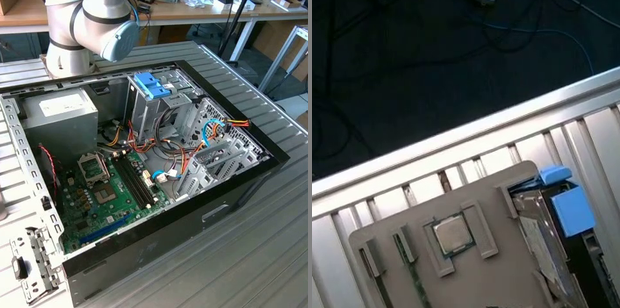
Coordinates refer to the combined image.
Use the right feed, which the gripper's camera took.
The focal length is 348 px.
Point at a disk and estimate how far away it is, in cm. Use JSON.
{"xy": [591, 268], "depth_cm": 21.2}
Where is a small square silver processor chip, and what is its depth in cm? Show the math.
Location: (453, 233)
Edge pixels: (446, 219), (459, 249)
Span in pixels = sqrt((459 - 446)^2 + (249 - 219)^2) = 33 px
Physical span: about 3.3 cm
Depth = focal length * physical span / span in pixels = 348 * 3.3 / 33 = 34.8 cm
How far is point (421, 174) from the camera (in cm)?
36.7
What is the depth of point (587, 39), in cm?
122.3
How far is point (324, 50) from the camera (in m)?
1.179
